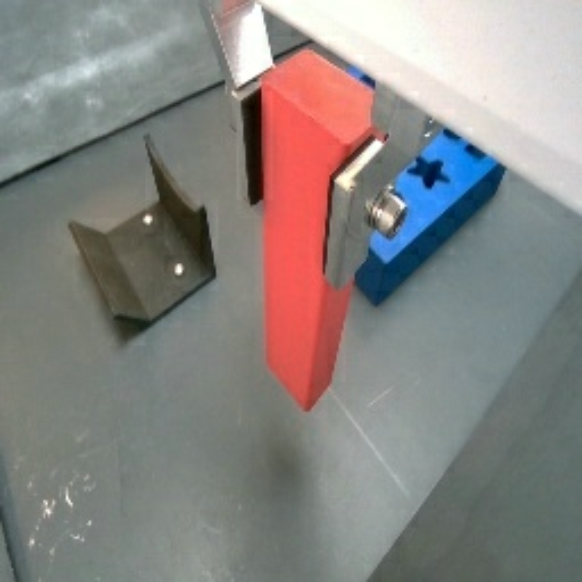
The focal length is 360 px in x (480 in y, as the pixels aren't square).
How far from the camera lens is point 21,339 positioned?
346 millimetres

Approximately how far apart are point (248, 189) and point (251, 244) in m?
0.264

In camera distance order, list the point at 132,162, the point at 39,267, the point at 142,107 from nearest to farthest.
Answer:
1. the point at 39,267
2. the point at 132,162
3. the point at 142,107

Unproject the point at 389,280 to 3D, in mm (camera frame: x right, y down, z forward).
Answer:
(104, -7, 351)

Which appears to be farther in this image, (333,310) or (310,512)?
(310,512)

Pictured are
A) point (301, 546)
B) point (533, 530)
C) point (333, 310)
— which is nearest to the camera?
point (333, 310)

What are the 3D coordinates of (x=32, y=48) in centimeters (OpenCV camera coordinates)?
(-33.7, -24.4, 47.2)

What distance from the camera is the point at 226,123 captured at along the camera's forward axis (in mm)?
529

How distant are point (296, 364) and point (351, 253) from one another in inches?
3.48

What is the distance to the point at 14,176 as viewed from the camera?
0.465 metres

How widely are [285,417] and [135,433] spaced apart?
0.128m

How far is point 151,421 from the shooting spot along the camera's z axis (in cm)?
30.5

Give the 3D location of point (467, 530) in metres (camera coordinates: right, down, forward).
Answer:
(0.119, 0.118, 0.230)

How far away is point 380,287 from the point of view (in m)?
0.346

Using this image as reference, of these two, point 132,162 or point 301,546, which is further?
point 132,162

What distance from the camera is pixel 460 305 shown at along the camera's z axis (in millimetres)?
365

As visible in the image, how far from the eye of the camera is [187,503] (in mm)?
273

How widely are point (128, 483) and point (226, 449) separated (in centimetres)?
7.9

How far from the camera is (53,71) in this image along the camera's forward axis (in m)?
0.482

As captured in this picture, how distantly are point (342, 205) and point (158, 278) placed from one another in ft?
1.002

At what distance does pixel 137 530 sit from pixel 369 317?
0.246 m

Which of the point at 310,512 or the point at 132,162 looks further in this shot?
the point at 132,162

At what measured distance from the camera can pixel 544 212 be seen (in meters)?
0.433
